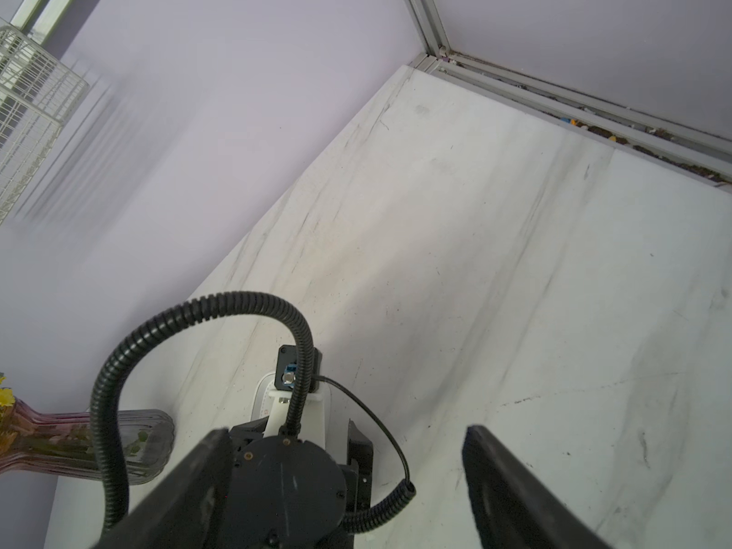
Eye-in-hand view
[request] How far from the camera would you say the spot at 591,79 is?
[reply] Around 36.4 cm
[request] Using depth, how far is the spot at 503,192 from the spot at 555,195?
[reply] Around 5.1 cm
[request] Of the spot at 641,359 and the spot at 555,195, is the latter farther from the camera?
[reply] Yep
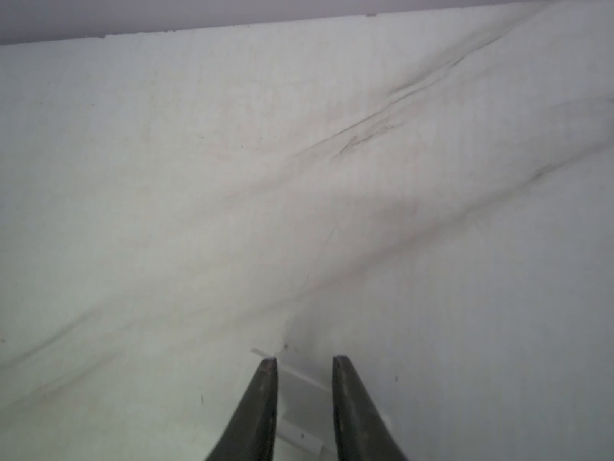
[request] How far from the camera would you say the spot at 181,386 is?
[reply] Around 10.6 cm
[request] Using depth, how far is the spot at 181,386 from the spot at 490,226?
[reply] Around 13.6 cm
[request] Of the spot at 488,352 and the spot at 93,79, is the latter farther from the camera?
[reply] Yep
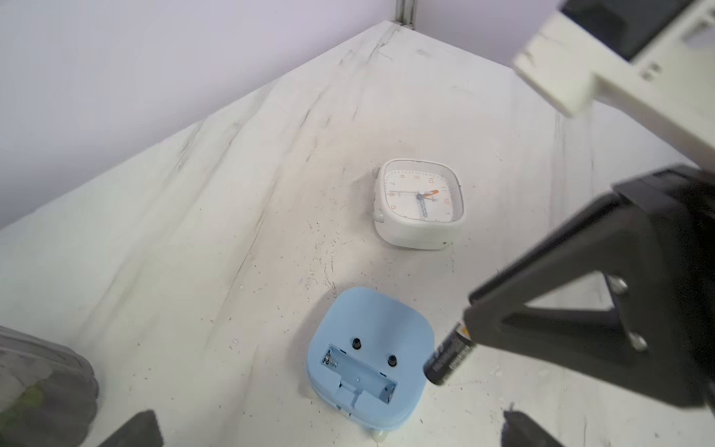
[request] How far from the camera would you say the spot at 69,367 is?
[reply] Around 25.4 cm
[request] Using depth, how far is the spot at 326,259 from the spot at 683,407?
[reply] Around 28.2 cm
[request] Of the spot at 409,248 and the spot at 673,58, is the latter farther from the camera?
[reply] Nope
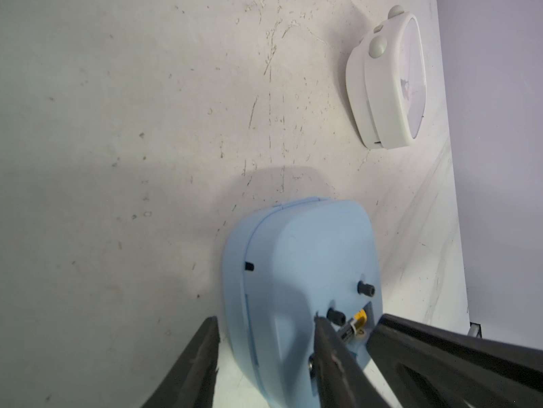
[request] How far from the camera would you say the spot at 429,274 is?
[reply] Around 32.2 cm
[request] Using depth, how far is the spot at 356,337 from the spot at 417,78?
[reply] Around 22.9 cm
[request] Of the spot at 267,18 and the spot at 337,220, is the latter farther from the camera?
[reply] Nope
